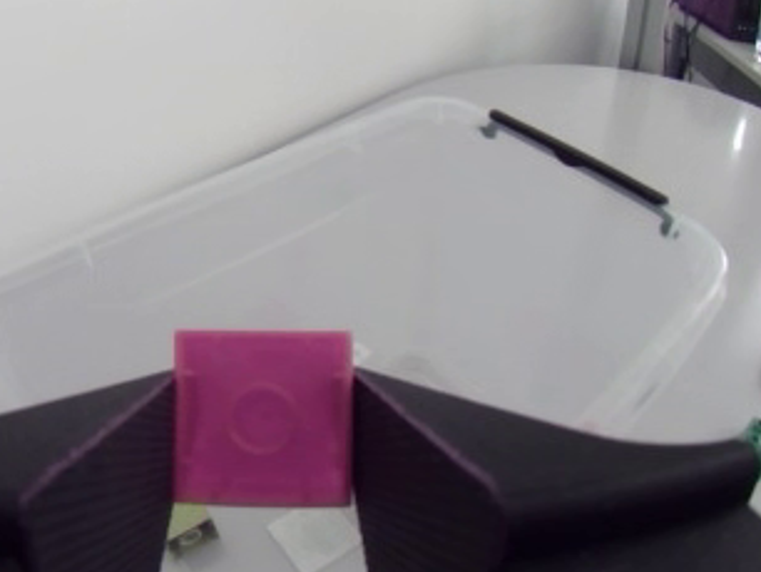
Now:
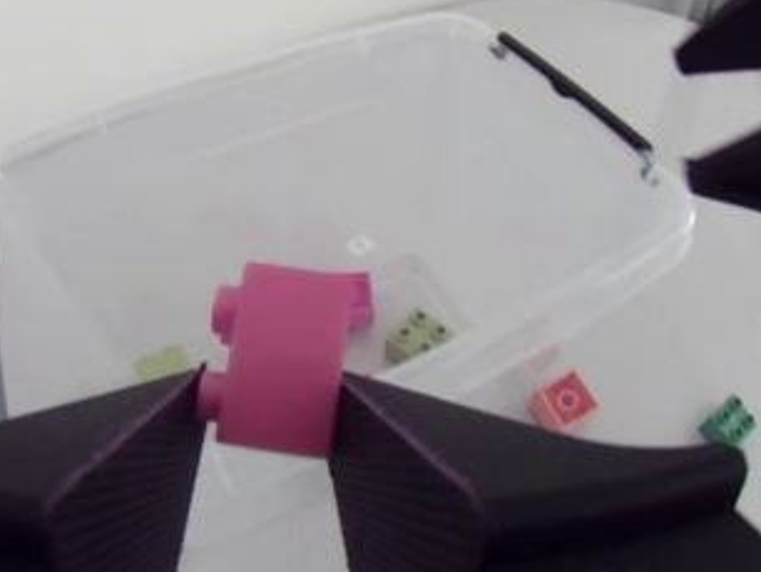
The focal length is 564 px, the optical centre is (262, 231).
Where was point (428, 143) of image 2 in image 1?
[422, 234]
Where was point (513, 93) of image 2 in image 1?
[513, 170]
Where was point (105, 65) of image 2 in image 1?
[54, 187]
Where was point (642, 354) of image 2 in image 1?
[657, 402]
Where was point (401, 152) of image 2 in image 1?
[396, 249]
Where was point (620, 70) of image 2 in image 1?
[569, 128]
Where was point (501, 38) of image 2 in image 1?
[492, 115]
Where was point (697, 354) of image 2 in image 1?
[707, 389]
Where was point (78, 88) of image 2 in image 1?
[27, 213]
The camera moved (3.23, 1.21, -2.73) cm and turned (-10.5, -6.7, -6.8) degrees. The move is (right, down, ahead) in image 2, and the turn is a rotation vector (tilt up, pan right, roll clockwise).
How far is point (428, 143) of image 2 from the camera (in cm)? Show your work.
Match in image 1: (422, 234)
Lens distortion: small
With the camera's turn undone = (422, 234) rotated by (10.5, 6.7, 6.8) degrees = (503, 152)
Disparity in x = 503 - 428 = 75 px
Pixels from centre = 503 - 262 = 241 px
Depth = (focal length * move right - pixels from centre * move ahead) / disparity = (564 * 3.23 - 241 * (-2.73)) / 75 = (1821.72 - (-657.93)) / 75 = 2479.65 / 75 = 33.1 cm
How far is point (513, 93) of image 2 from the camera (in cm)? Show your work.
Match in image 1: (513, 170)
Lens distortion: too large to triangulate
Estimated depth ~ 27.0 cm
